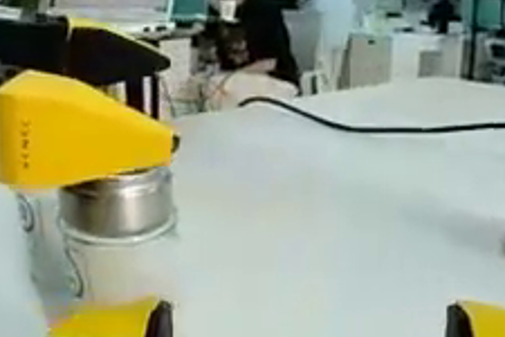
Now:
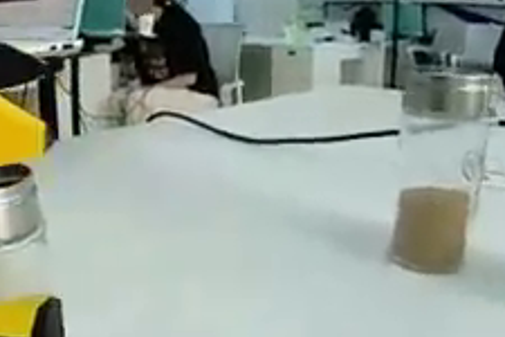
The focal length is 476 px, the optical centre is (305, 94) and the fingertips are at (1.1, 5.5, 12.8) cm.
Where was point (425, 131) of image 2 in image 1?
out of view
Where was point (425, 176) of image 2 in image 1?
out of view
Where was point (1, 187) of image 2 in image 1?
[131, 174]
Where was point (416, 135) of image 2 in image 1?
out of view
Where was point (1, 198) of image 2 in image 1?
[132, 185]
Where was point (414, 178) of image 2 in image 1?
out of view
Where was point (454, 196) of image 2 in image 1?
out of view
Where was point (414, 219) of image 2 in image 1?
out of view
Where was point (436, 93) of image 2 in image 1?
out of view
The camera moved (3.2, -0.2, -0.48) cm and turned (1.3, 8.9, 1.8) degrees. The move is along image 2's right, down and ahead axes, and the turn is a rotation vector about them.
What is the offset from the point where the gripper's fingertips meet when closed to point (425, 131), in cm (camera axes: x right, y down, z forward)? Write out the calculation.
In image 1: out of view, so can't triangulate
Depth ≈ 26.8 cm
Right of the camera ≈ 6.9 cm
Down from the camera ≈ 2.2 cm
Offset = (right, down, depth) - fingertips = (6.9, 2.2, 26.8) - (1.1, 5.5, 12.8) = (5.8, -3.3, 14.0) cm
Would closing now pinch that exact spot? no
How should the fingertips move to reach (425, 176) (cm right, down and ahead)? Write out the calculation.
In image 1: out of view, so can't triangulate
Depth ≈ 27.0 cm
Right of the camera ≈ 7.0 cm
Down from the camera ≈ 4.8 cm
Offset = (right, down, depth) - fingertips = (7.0, 4.8, 27.0) - (1.1, 5.5, 12.8) = (5.9, -0.7, 14.2) cm
Would closing now pinch that exact spot? no
